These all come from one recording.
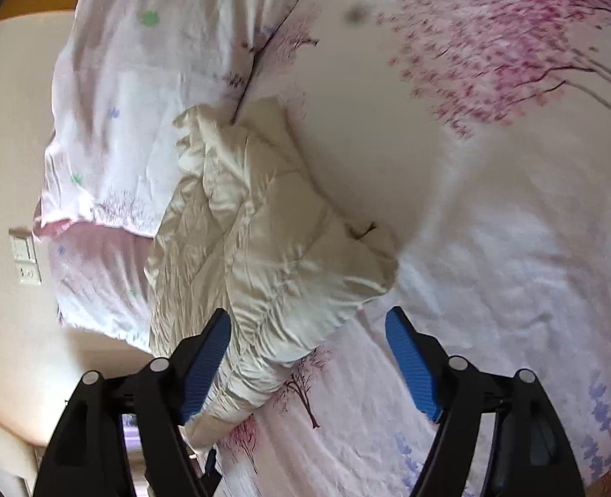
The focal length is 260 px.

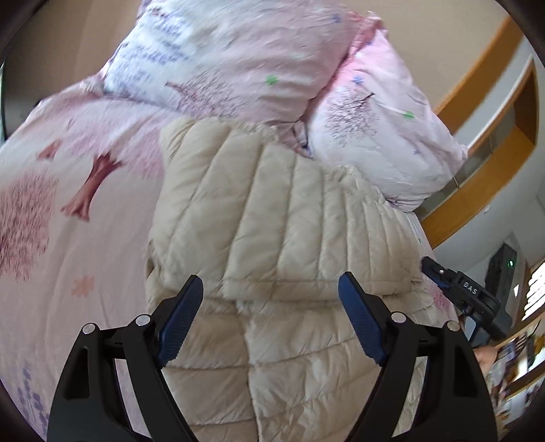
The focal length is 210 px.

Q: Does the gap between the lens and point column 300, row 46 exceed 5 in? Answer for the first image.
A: Yes
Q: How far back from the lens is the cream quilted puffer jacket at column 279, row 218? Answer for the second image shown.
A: 7.7 in.
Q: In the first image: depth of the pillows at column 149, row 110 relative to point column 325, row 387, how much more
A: By about 3.9 in.
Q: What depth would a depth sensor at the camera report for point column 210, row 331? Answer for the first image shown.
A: That's 3.7 in.
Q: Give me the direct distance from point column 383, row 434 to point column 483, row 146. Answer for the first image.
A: Estimated: 6.5 in.
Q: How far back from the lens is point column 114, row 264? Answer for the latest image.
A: Around 5.3 in.
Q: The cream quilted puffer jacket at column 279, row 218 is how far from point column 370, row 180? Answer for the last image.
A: Around 15.0 in.
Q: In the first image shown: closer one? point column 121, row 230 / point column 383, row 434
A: Should be point column 383, row 434.
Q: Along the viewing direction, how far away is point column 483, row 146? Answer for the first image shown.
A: 3.7 in or so.
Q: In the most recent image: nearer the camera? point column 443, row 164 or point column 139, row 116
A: Point column 139, row 116 is closest.
